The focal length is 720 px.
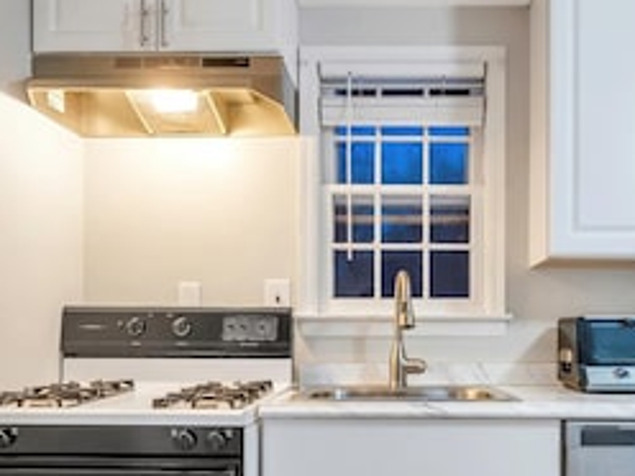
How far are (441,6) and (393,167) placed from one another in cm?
58

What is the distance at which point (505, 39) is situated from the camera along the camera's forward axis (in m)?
2.59

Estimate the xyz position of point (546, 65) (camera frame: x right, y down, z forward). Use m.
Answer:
(0.72, -0.53, 2.24)

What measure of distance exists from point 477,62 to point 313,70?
1.91 feet

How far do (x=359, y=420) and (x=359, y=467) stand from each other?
12cm

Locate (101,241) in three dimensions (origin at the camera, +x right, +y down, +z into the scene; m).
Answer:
(-0.74, 0.03, 2.67)

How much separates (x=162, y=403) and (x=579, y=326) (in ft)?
4.20

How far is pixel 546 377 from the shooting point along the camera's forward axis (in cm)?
243

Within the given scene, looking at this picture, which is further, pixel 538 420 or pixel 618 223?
pixel 618 223

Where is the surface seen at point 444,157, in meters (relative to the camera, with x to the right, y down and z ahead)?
(0.48, -0.29, 2.67)

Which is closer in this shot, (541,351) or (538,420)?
(538,420)

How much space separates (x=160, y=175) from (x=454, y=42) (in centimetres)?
114

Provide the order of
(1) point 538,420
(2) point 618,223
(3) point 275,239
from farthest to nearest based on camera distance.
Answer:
1. (3) point 275,239
2. (2) point 618,223
3. (1) point 538,420

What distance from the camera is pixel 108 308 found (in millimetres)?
2510

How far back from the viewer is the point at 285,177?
262 cm

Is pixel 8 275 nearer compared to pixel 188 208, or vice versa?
pixel 8 275

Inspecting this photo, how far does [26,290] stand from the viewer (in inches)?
90.2

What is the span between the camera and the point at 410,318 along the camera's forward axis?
231 cm

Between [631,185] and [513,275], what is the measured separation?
1.79 ft

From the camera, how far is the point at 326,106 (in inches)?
105

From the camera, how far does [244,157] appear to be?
2643mm

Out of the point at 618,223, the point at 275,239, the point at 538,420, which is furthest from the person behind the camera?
the point at 275,239

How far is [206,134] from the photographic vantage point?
2.59 metres
